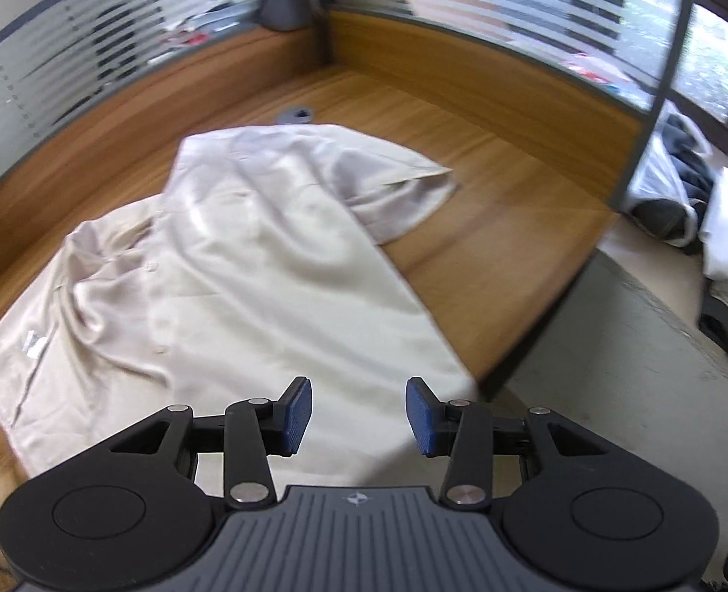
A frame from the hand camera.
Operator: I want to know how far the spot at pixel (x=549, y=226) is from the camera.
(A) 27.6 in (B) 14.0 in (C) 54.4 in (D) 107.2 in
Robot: B
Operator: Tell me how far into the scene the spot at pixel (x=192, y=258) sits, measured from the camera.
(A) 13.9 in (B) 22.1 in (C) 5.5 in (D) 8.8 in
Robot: A
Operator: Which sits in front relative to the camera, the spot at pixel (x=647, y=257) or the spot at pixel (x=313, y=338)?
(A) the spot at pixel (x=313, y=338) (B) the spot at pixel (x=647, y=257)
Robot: A
